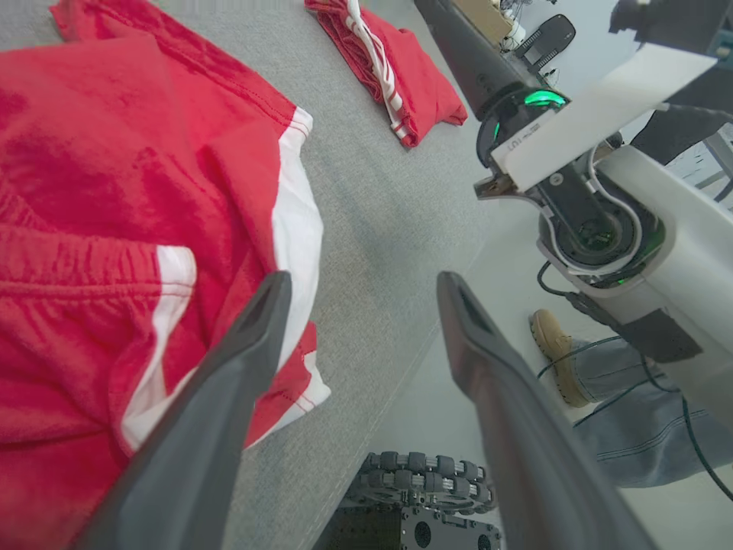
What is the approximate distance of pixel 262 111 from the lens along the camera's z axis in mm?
225

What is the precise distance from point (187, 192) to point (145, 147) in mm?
22

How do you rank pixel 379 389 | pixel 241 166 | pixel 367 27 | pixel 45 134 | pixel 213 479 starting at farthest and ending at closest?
pixel 367 27 > pixel 379 389 > pixel 241 166 > pixel 45 134 > pixel 213 479

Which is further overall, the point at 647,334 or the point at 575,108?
the point at 647,334

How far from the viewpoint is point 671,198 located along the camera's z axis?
0.17 m

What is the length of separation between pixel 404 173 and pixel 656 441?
75.9 centimetres

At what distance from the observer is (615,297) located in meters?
0.18

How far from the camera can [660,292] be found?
17.1 centimetres

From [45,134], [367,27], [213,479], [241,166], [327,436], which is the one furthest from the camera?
[367,27]

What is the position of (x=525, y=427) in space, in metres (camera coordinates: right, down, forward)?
(0.028, 0.026, 0.066)

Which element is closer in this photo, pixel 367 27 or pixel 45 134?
pixel 45 134

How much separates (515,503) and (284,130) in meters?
0.22

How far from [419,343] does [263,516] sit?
6.53 inches

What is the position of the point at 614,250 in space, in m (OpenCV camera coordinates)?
(0.118, -0.012, 0.178)

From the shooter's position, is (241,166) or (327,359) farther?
(327,359)

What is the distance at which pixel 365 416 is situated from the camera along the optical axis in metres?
0.23

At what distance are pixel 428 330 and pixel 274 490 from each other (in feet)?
0.57

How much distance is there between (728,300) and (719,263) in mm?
16

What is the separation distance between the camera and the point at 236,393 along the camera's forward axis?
0.07 m

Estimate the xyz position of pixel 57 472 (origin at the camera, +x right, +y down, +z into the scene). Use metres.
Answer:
(-0.099, 0.064, 0.113)

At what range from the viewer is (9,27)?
15.3 centimetres

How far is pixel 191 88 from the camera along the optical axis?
199 millimetres

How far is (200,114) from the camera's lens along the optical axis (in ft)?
0.64
